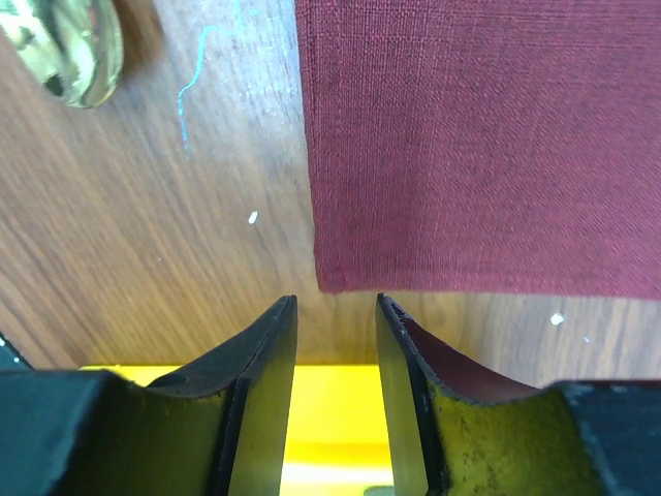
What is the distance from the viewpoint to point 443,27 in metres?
0.117

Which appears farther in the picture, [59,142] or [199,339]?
[199,339]

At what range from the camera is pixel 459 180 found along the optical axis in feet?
0.477

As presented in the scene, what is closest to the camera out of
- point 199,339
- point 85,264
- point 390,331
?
point 390,331

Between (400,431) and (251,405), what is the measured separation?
0.115ft

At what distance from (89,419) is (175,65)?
129mm

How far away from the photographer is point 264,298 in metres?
0.189

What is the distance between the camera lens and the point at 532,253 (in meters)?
0.161

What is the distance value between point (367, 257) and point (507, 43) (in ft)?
0.290

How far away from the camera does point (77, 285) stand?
0.635 feet

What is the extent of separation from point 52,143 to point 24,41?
0.045 m

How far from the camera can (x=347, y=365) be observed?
0.210 metres

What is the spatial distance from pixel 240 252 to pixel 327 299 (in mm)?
44

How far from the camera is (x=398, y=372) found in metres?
0.091

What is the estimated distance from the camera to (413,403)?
72 mm

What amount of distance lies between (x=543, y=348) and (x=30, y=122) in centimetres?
23.5

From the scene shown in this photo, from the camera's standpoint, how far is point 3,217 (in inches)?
6.82

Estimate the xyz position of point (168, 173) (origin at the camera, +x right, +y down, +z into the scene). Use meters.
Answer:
(-0.065, -0.031, 0.154)

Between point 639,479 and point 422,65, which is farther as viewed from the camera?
point 422,65

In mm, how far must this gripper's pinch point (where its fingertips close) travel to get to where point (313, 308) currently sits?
42

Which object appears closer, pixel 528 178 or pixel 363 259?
pixel 528 178

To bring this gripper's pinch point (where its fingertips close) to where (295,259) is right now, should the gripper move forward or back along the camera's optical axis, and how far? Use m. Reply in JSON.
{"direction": "forward", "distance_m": 0.025}

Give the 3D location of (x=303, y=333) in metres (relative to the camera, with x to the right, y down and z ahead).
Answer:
(-0.018, 0.039, 0.200)

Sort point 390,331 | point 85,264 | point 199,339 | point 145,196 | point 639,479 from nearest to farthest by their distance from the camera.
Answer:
point 639,479
point 390,331
point 145,196
point 85,264
point 199,339

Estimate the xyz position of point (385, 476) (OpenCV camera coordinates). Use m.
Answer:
(0.017, 0.082, 0.148)

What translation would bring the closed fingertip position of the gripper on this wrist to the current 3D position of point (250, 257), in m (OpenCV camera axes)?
(-0.037, -0.016, 0.026)

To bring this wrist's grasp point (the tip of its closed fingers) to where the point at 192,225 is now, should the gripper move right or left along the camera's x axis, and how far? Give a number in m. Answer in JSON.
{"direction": "left", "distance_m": 0.059}
